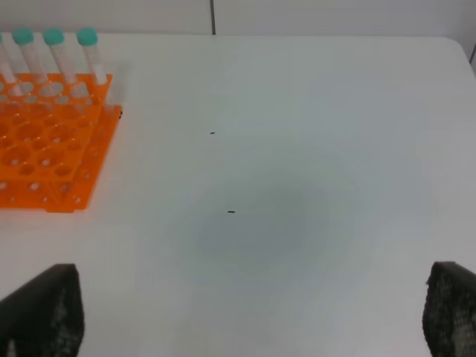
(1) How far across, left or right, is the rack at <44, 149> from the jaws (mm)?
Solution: 201 mm to the left or so.
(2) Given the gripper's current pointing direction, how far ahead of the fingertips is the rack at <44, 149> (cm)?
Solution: 34.6 cm or so.
